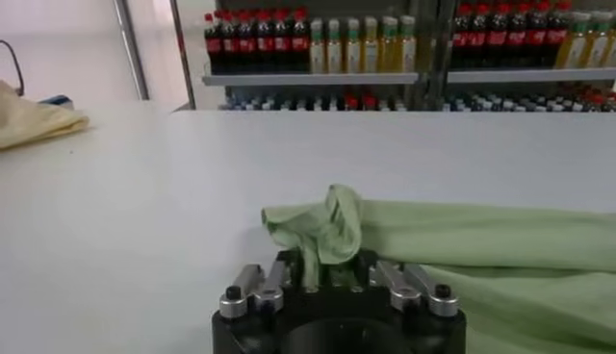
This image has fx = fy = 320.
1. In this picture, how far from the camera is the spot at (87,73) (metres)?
1.98 m
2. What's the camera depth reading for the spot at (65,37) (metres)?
1.87 m
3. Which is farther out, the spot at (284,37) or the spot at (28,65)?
The spot at (28,65)
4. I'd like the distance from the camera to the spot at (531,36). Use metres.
1.01 m
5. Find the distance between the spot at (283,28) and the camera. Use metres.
1.09 m
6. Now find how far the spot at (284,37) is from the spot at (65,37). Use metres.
1.62 m
